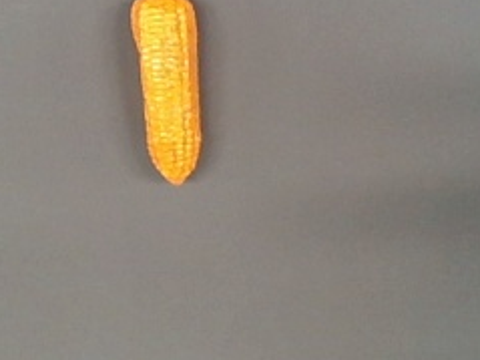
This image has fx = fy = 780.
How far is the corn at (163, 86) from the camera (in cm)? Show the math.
True span ≈ 3.6 cm
Endpoints: (143, 88), (197, 84)
Span in the image = √((197 − 143)² + (88 − 84)²) = 54 px
Depth = focal length × true span ÷ span in the image = 780 × 3.6 ÷ 54 = 52.0 cm
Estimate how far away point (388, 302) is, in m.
0.589
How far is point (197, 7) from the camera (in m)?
0.541
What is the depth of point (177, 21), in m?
0.505
